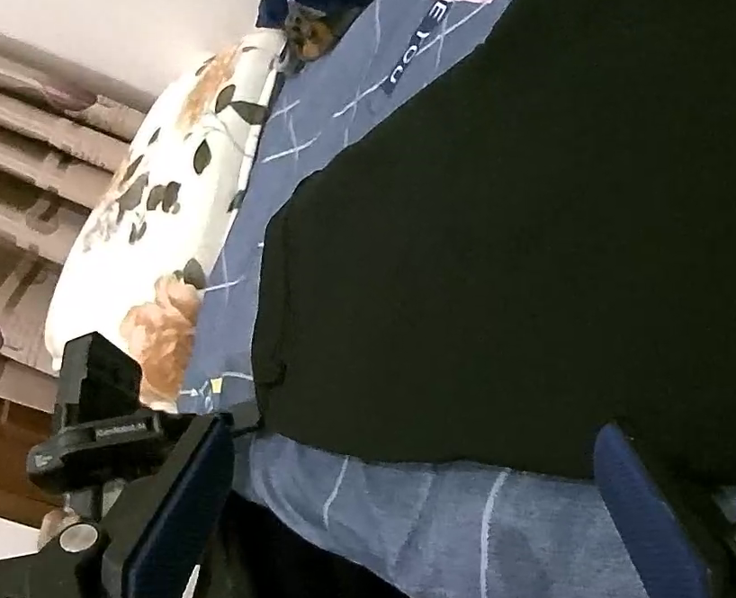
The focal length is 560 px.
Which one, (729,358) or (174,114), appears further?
(174,114)

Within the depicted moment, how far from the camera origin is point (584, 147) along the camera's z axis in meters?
0.192

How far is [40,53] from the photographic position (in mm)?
1014

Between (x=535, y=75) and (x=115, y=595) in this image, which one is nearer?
(x=115, y=595)

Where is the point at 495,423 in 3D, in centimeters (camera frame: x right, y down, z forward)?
(4.5, 4.5, 19.3)

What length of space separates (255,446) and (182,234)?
44.0cm

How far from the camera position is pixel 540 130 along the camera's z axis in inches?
8.51

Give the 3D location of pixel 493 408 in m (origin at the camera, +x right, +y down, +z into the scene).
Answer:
(0.045, 0.040, 0.196)

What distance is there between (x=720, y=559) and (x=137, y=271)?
2.720ft

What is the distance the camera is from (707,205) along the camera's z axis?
140 millimetres

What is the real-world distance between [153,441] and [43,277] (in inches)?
33.81

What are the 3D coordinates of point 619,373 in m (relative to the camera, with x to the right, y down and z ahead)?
(0.076, 0.023, 0.155)

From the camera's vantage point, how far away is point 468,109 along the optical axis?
265mm

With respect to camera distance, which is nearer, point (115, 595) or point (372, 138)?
point (115, 595)

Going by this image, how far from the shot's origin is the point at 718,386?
12.4 cm

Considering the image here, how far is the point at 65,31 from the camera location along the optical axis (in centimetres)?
93.6

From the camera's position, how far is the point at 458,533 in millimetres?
194

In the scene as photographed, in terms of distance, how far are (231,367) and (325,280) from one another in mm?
215

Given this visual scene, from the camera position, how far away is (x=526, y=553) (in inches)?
6.48

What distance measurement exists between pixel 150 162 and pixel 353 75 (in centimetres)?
50.9

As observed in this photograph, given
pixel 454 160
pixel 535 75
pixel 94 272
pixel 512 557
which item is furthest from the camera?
pixel 94 272

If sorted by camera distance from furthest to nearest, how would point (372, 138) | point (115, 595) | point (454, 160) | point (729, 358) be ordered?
point (372, 138) → point (454, 160) → point (729, 358) → point (115, 595)

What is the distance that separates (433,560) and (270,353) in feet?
0.719
